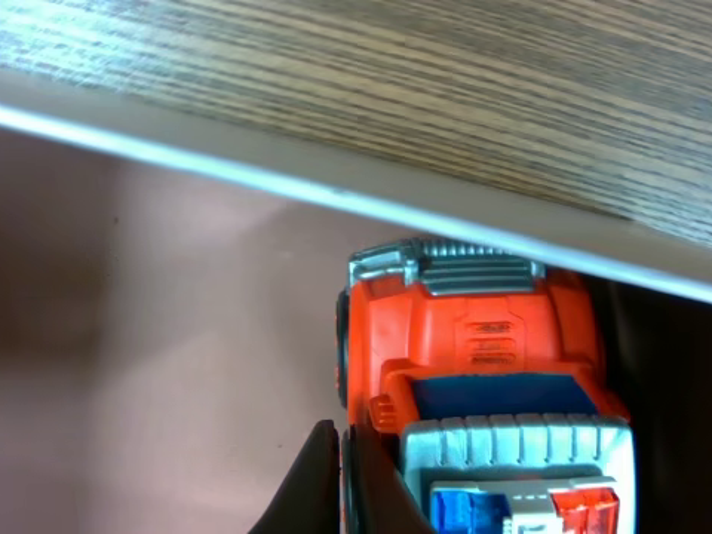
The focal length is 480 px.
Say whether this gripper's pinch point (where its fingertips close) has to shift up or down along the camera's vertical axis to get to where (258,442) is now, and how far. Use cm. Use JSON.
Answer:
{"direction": "down", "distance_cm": 2.2}

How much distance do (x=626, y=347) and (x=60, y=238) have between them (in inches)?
6.53

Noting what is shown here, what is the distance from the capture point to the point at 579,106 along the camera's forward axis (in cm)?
12.9

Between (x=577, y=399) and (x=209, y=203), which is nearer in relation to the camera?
(x=577, y=399)

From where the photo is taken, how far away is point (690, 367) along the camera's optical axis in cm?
13.3

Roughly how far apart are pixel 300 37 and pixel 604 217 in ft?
0.32

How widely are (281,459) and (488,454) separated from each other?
0.09 metres

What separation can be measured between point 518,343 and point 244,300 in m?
0.08

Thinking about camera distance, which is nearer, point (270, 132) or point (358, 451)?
point (358, 451)

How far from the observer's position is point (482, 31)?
0.405ft

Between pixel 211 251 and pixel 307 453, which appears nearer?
pixel 307 453

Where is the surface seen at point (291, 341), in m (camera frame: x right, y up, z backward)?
(-0.020, -0.023, -0.146)

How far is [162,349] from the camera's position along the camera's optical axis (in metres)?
0.15

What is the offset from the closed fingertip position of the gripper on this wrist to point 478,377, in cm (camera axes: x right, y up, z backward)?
(2.6, 1.2, -0.4)

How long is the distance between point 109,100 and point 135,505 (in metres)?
0.13

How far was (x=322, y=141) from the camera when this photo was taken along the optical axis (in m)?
0.13

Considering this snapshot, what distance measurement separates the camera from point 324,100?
12.8 cm

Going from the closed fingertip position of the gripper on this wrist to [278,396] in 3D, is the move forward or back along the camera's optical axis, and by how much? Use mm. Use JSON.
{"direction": "forward", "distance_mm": 56}

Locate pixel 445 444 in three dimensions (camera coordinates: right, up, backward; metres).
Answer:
(0.017, -0.033, -0.089)

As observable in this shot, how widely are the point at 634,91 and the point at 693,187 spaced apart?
0.03 meters

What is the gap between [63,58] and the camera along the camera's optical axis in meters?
0.12

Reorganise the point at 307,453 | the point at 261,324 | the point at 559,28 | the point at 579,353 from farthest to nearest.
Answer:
1. the point at 261,324
2. the point at 559,28
3. the point at 579,353
4. the point at 307,453

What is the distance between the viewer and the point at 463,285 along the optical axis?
0.10m

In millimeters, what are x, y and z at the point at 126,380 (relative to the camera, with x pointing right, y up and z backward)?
(-72, -36, -150)

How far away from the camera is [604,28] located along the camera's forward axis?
0.12 meters

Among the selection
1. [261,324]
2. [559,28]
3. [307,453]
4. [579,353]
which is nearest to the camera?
[307,453]

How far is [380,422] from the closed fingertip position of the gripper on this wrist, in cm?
0.7
